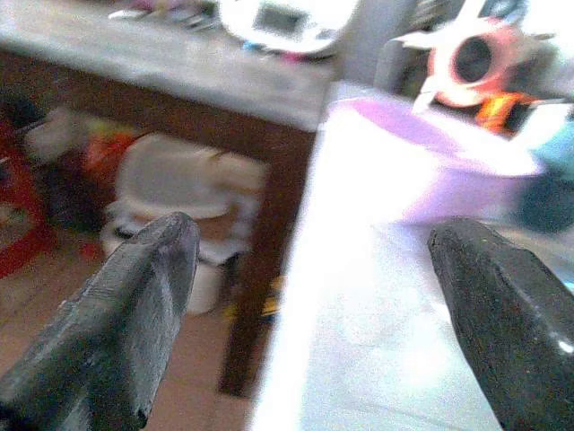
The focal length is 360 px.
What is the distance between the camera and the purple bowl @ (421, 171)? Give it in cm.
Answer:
23.1 centimeters
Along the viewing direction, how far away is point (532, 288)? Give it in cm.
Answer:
6.6 centimeters
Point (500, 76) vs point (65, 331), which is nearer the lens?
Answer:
Point (65, 331)
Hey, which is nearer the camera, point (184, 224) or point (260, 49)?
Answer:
Point (184, 224)
